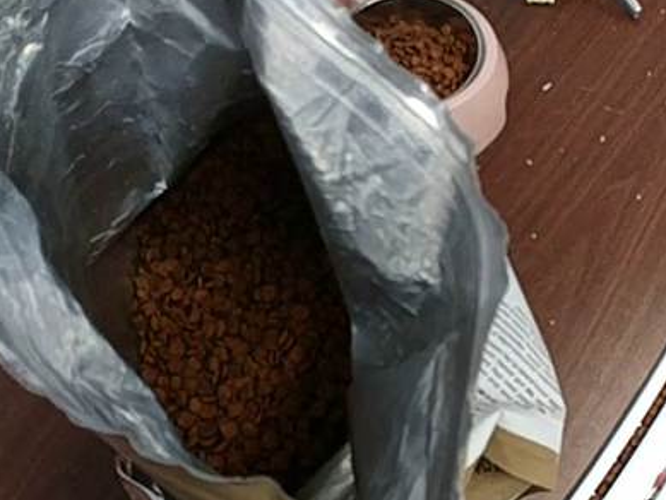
[request] what depth is pixel 305,295 at
[A] 0.262 m [B] 0.150 m
[reply] [A] 0.262 m
[request] the depth at pixel 182,302?
[A] 0.146 m [B] 0.281 m
[reply] [B] 0.281 m
[request] Looking at this photo, is pixel 178,120 or pixel 238,221 farther from where the picture was taken?
[A] pixel 238,221 [B] pixel 178,120
[reply] [A] pixel 238,221
[request] What's the z-distance of pixel 389,117 from the camera?
[A] 0.220 m [B] 0.121 m
[reply] [B] 0.121 m
[request] Q: distance between pixel 305,295 and pixel 257,302?
[A] 0.023 m [B] 0.011 m
[reply] [A] 0.023 m
